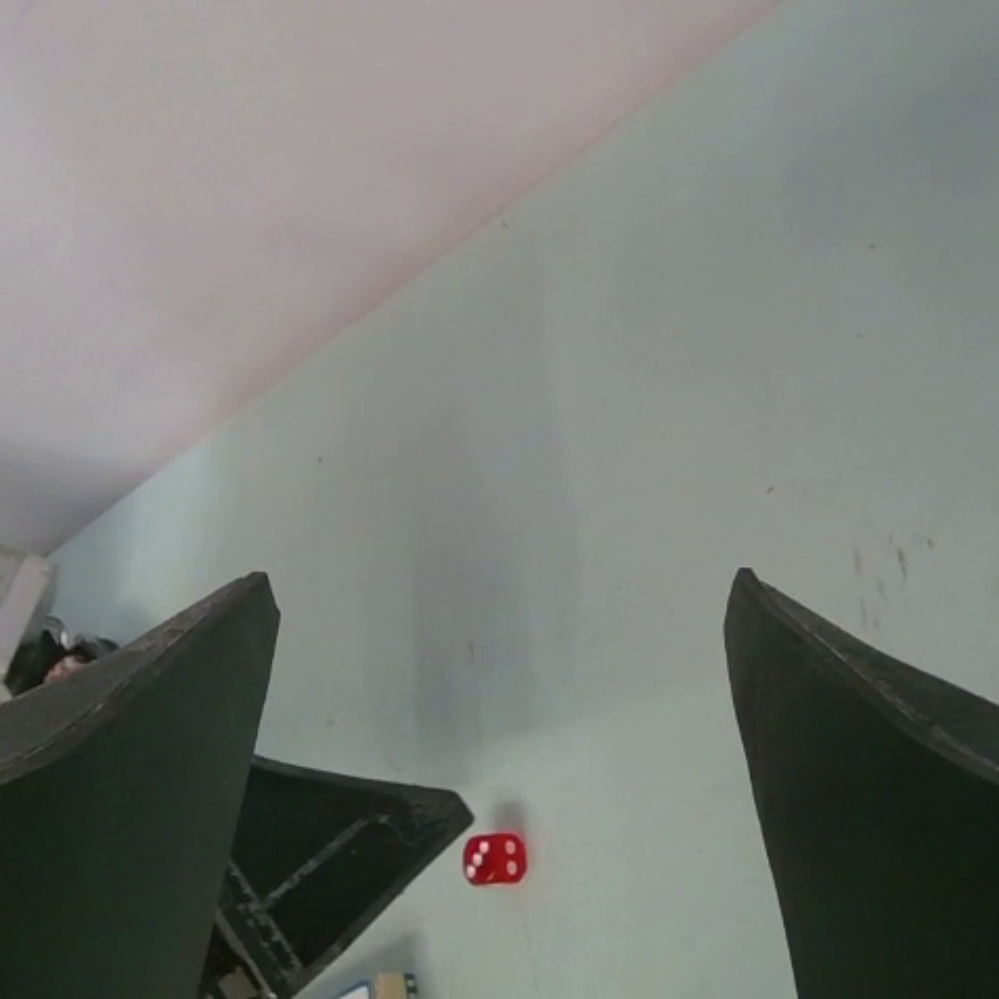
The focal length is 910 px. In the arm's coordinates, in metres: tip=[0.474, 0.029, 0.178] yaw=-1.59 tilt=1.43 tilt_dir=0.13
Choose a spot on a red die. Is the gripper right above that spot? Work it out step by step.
Red die: pixel (495, 857)
Spot straight below the gripper: (923, 746)
Offset right in the picture ≈ -0.158 m
Offset up in the picture ≈ -0.020 m
Picture right, in the arm's axes = (cos(yaw), sin(yaw)) = (cos(-1.59), sin(-1.59)) = (-0.019, -1.000)
Picture up, in the arm's axes = (-sin(yaw), cos(yaw)) = (1.000, -0.019)
Move = offset right · picture right + offset up · picture up = -0.158 · (-0.019, -1.000) + (-0.020) · (1.000, -0.019) = (-0.017, 0.158) m
Goal = tip + move = (0.474, 0.029) + (-0.017, 0.158) = (0.457, 0.187) m
Length of the move = √((-0.017)² + 0.158²) = 0.159 m
Lined up (within 0.02 m)? 0.159 ≥ 0.02, so no
